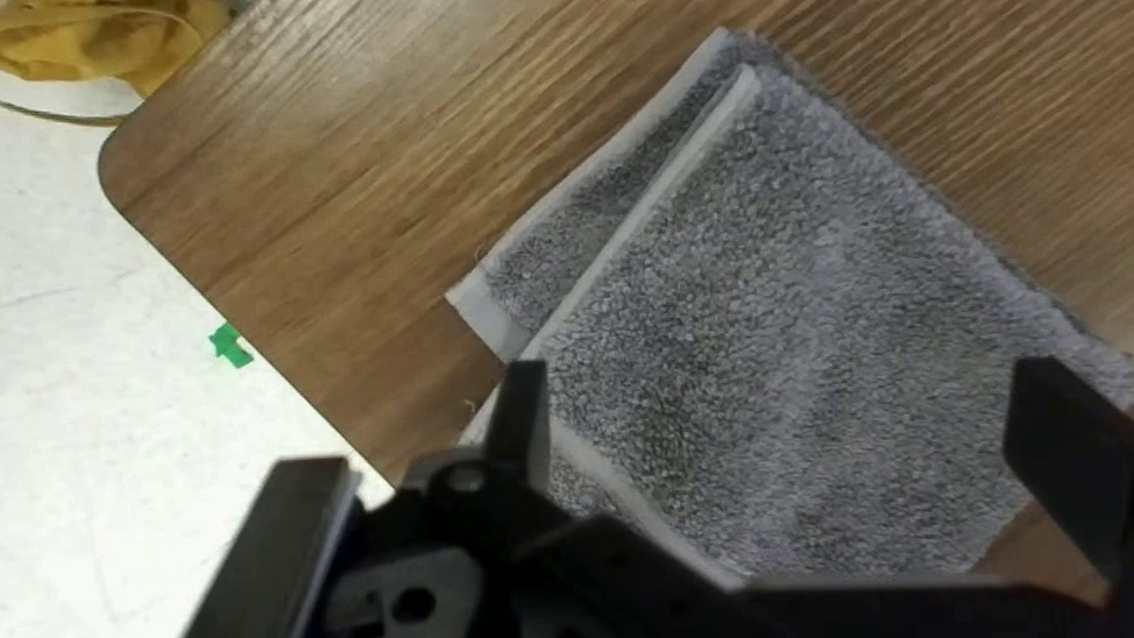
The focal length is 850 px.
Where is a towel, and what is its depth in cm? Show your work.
Position in the image: (801, 284)
Opposite edges: (559, 184), (988, 549)
Apparent span = √((988 - 559)² + (549 - 184)²) = 563 px
Actual span ≈ 17.1 cm
Distance = focal length × actual span / apparent span = 850 × 17.1 / 563 = 25.8 cm
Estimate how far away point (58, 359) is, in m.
0.936
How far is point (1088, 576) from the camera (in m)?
0.296
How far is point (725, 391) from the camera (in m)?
0.247
